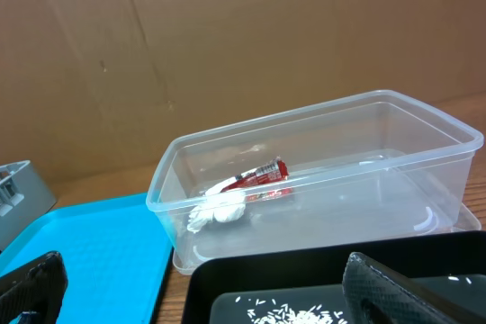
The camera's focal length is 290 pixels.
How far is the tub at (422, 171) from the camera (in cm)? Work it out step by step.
Physical size ≈ 29.4 cm
Edge pixels: (147, 204), (475, 151)
Size in the image = √((475 - 147)² + (204 - 151)²) = 332 px
Depth = focal length · physical size / size in the image = 290 · 29.4 / 332 = 25.7 cm
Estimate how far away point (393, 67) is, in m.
0.531
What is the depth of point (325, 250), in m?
0.266
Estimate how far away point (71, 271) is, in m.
0.405
